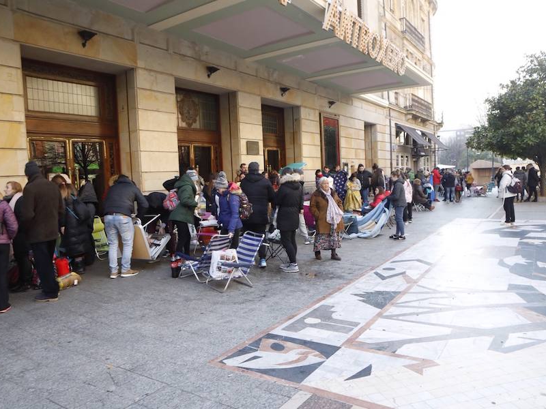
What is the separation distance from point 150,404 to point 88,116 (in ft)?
27.3

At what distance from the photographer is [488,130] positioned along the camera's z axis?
20833 millimetres

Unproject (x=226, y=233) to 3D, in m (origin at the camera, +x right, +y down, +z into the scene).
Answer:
(-0.85, 0.52, 7.51)

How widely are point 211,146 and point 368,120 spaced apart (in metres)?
11.7

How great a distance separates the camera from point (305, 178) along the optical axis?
53.6ft

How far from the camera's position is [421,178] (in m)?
19.5

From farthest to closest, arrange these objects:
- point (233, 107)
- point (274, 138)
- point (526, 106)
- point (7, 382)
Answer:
point (526, 106), point (274, 138), point (233, 107), point (7, 382)

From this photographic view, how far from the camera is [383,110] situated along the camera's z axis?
24.1 meters

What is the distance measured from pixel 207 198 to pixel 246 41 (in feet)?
15.3

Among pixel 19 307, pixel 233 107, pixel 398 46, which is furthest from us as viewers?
pixel 398 46

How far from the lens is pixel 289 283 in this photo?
21.3 ft

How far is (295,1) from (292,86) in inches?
250

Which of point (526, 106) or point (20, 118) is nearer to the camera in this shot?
point (20, 118)

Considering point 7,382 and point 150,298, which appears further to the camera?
point 150,298

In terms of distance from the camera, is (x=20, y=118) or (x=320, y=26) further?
(x=320, y=26)

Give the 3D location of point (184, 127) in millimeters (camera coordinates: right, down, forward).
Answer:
(-2610, -2267, 12251)

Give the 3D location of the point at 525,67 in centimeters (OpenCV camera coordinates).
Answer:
(1199, -649, 1993)

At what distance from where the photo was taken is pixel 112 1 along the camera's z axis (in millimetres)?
8545

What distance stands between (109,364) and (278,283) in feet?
10.5

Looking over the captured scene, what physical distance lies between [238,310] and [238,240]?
2668 mm

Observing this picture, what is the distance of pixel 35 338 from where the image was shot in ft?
14.5

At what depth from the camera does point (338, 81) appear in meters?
17.0

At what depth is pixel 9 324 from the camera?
486 centimetres
